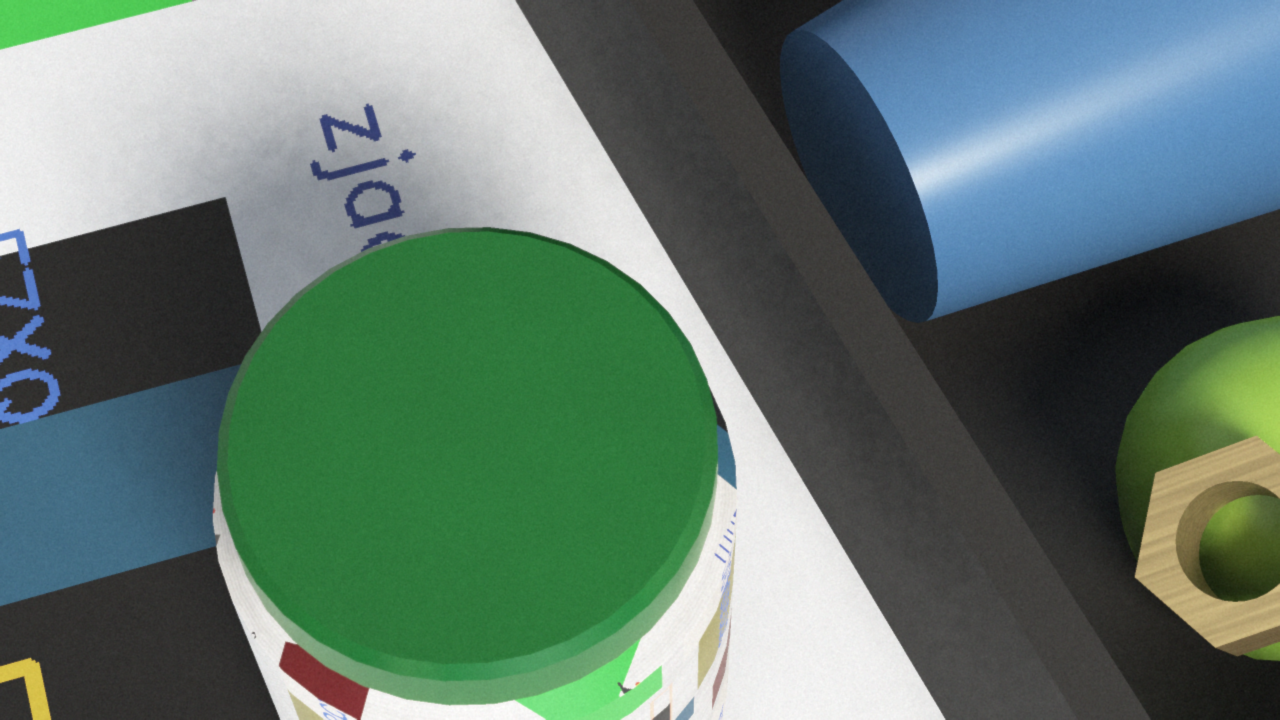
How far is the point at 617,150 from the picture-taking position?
556mm

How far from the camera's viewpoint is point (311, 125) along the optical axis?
57.1cm

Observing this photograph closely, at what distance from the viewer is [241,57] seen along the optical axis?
0.579 metres

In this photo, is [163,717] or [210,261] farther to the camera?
[210,261]

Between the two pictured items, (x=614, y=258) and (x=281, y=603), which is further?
(x=614, y=258)

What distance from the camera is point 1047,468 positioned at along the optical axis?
52.8 cm

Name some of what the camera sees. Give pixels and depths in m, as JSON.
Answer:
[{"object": "jar", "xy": [479, 492], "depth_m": 0.404}]

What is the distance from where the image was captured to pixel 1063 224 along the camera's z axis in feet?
1.607

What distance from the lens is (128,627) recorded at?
0.518 m

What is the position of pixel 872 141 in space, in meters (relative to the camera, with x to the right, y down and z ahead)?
(0.044, -0.041, 0.490)

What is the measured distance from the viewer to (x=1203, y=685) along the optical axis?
0.506 m

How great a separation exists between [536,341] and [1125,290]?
0.177 m

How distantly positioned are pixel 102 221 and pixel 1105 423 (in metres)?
0.218

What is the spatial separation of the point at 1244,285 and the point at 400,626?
0.759 ft

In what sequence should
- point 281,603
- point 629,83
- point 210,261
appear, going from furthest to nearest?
point 210,261 > point 629,83 > point 281,603

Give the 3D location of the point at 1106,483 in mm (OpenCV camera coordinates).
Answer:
(95, 25, 526)

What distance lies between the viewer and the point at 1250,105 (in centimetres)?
48.7

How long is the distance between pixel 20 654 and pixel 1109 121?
0.777ft
